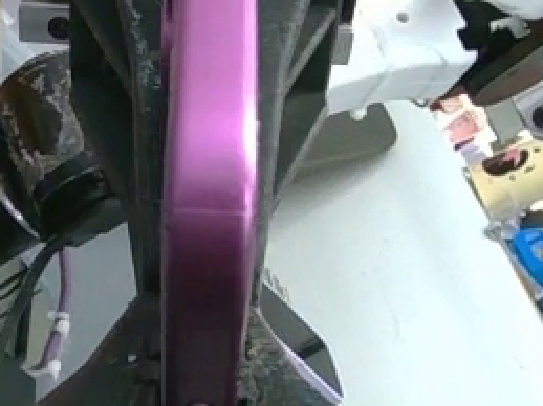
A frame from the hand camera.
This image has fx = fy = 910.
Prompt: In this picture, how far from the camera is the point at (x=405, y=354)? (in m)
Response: 2.733

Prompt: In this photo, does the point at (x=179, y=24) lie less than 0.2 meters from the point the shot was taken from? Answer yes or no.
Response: yes

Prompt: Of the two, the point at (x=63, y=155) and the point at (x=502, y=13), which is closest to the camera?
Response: point at (x=63, y=155)

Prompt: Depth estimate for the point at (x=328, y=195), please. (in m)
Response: 3.092

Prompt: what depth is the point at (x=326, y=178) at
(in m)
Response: 3.126

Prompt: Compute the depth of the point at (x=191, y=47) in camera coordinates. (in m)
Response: 0.081

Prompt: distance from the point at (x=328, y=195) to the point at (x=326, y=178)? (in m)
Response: 0.067

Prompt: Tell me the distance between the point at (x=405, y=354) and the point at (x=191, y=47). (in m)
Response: 2.723

